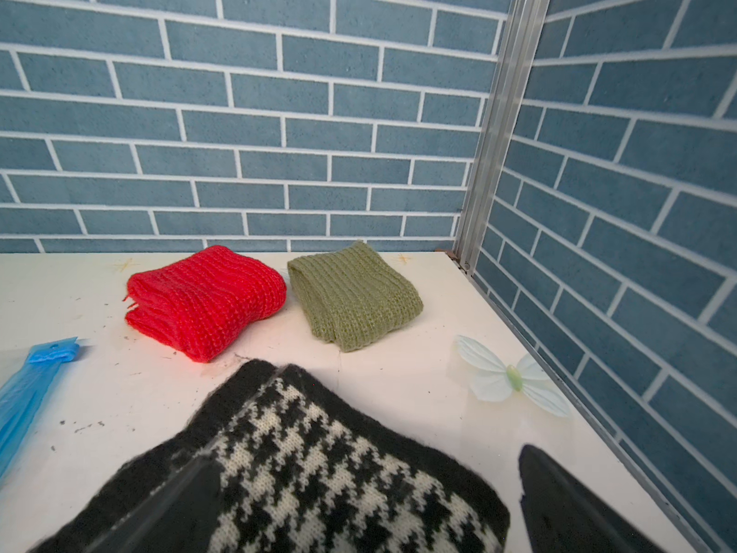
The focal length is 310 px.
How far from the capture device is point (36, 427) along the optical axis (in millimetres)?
206

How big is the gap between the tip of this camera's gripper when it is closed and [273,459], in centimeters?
9.8

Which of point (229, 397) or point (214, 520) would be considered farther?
point (229, 397)

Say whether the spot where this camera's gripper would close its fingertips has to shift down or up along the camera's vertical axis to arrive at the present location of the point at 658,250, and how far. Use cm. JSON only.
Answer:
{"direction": "up", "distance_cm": 7.4}

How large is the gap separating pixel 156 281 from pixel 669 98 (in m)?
0.456

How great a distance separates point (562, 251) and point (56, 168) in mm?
616

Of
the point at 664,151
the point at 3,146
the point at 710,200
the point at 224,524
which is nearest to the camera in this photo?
the point at 224,524

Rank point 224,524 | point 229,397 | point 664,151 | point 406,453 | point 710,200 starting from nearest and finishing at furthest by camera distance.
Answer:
point 224,524
point 406,453
point 229,397
point 710,200
point 664,151

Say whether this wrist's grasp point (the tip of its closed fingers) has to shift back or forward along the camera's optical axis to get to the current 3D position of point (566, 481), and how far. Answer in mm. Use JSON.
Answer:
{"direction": "back", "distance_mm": 18}

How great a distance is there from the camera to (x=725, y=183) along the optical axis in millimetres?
232

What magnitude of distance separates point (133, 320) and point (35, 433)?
0.342 ft

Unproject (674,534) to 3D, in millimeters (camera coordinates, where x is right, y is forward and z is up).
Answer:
(198, 204, -157)

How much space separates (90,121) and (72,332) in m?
0.237

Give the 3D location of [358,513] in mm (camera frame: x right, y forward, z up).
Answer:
(-5, 147, -106)

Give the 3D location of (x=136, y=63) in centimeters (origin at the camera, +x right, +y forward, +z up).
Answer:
(-26.1, 34.4, 22.2)

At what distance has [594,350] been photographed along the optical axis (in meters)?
0.334

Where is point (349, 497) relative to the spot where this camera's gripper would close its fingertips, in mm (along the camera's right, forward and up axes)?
(-7, 59, -50)

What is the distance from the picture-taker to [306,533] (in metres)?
0.141

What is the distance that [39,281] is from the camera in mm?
334

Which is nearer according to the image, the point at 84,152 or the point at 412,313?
the point at 412,313

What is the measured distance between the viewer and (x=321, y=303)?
11.81 inches

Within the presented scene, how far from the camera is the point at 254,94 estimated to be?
383 mm

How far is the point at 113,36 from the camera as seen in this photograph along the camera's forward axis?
330mm

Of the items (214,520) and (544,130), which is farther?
(544,130)

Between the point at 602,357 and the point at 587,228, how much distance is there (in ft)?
0.413

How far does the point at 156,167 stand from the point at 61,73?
115 mm

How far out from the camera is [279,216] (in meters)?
0.459
